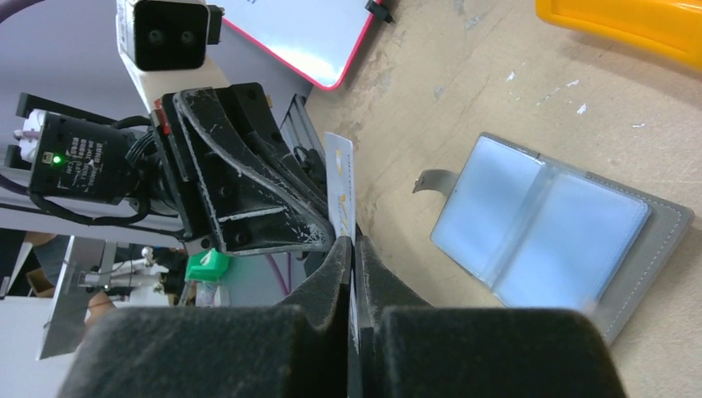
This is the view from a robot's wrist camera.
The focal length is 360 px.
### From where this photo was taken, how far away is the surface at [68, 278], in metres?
about 1.070 m

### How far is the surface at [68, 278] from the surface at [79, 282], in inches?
about 1.3 in

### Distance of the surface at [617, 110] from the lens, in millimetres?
about 215 mm

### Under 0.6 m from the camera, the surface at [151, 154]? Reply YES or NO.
YES

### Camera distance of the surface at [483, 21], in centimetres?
about 32.4 cm

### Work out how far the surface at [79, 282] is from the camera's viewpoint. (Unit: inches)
about 43.1 in

